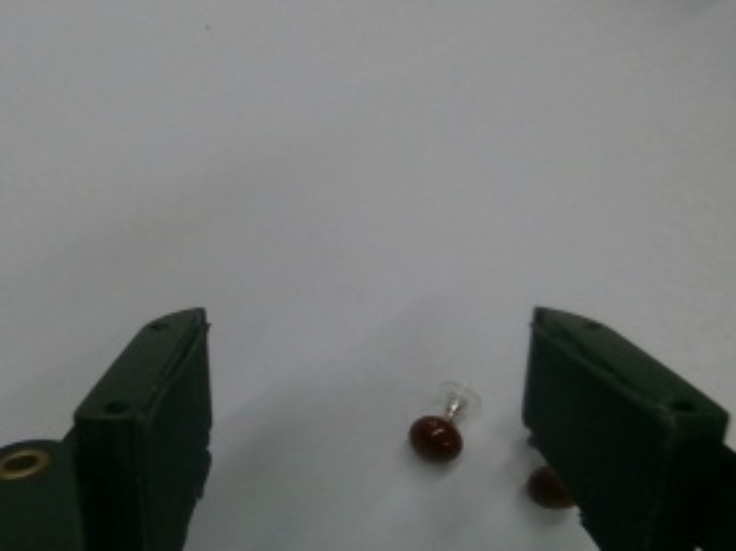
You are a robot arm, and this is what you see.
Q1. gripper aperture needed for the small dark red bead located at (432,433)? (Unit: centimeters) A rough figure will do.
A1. 1

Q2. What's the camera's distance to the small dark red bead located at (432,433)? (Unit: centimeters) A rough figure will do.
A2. 13

